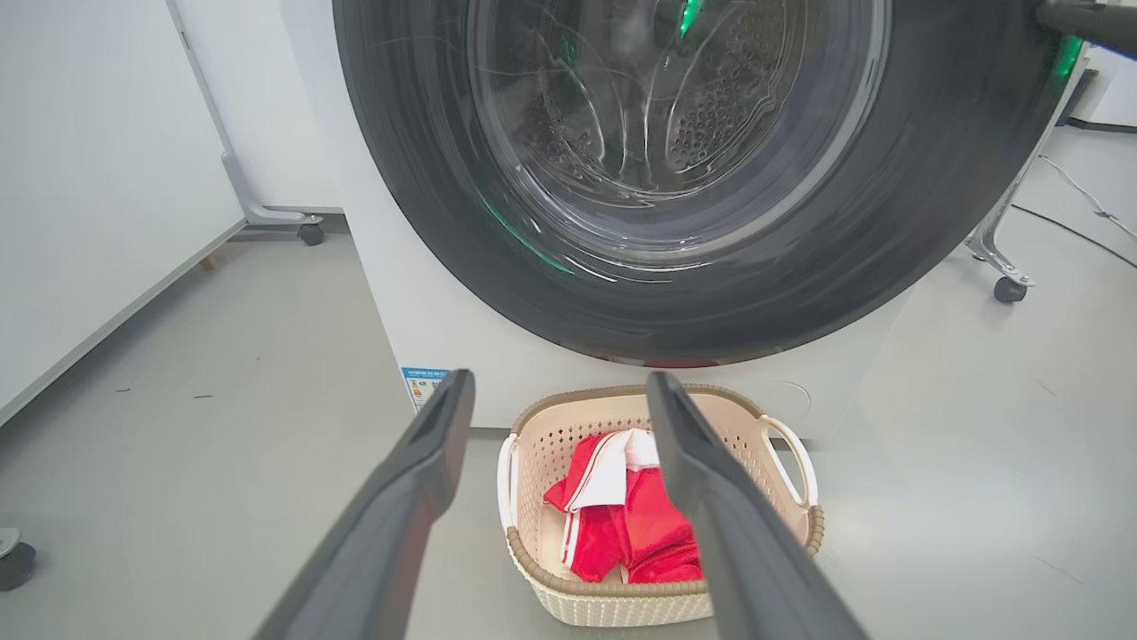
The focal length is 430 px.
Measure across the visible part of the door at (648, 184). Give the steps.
Physical size ≈ 45.8 cm
Endpoints: (385, 184), (1013, 184)
Size in pixels = 1013 − 385 = 628 px
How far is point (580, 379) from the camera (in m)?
0.537
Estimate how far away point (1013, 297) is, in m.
0.896
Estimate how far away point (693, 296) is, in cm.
40.7
